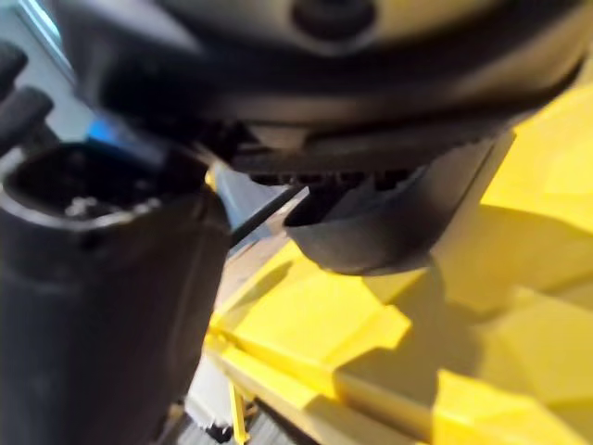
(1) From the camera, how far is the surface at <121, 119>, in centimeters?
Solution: 5.2 centimeters
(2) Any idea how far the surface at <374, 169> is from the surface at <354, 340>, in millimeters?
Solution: 84 millimeters
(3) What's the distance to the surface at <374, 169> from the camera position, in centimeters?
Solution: 6.9 centimeters
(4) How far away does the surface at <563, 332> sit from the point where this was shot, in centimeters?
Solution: 8.1 centimeters
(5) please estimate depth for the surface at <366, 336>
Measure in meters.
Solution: 0.123 meters
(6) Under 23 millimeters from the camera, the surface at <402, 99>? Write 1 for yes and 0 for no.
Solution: 0
